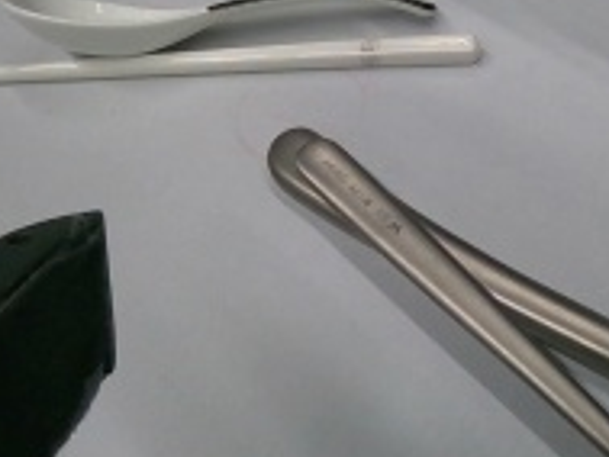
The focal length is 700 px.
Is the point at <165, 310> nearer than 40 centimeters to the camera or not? Yes.
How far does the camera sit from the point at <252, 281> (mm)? 175
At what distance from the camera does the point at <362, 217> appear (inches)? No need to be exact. 7
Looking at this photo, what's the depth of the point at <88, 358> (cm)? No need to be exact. 8
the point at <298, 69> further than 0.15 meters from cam Yes.
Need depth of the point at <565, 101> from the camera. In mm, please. 185
